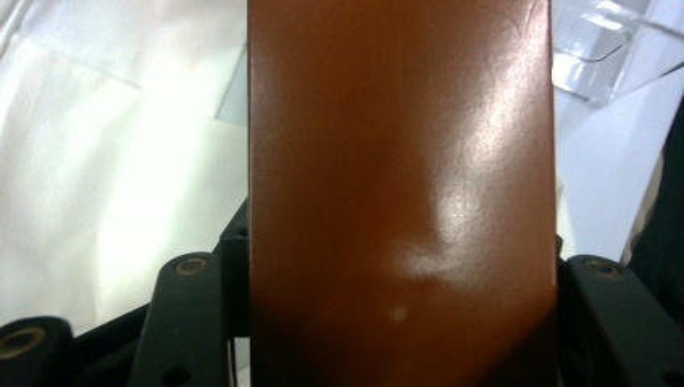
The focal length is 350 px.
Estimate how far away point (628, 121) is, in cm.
23.4
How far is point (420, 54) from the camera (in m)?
0.068
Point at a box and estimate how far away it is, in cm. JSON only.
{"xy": [399, 179], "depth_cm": 6.8}
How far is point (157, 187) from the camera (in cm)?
23.0
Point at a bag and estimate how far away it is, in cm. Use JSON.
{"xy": [104, 179], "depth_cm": 22.0}
